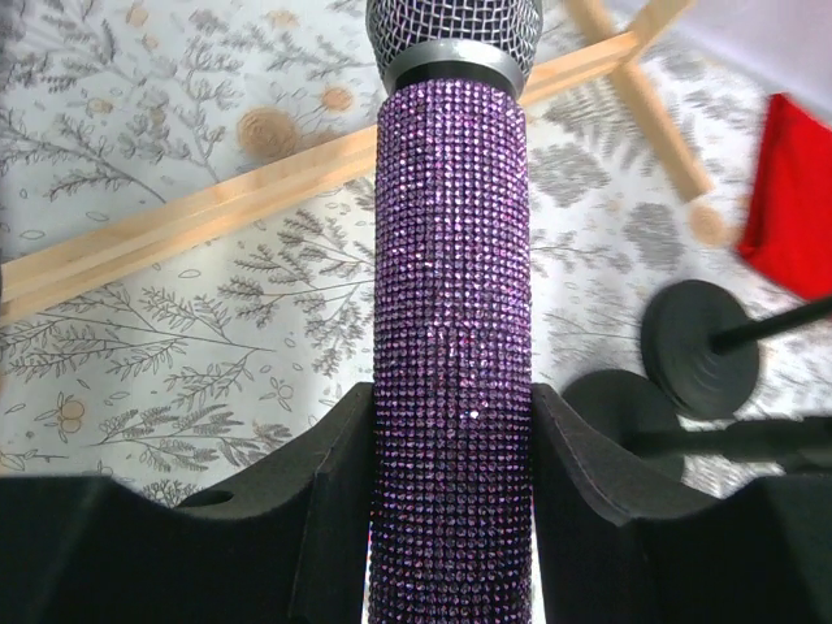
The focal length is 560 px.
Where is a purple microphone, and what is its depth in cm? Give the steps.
Position in the image: (454, 46)
Edge pixels: (375, 311), (529, 311)
Apparent span = 529 - 375 = 154 px
Actual span: about 3.6 cm
Depth = focal length * actual span / apparent span = 560 * 3.6 / 154 = 13.1 cm
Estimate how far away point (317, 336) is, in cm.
34.1
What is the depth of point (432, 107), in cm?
13.1
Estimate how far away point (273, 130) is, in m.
0.36
